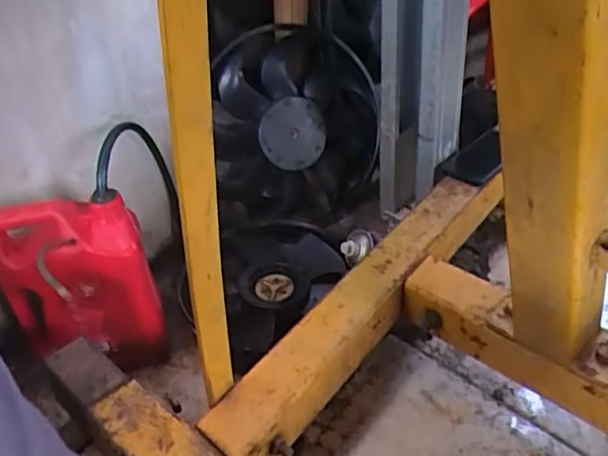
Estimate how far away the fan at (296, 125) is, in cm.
114.3
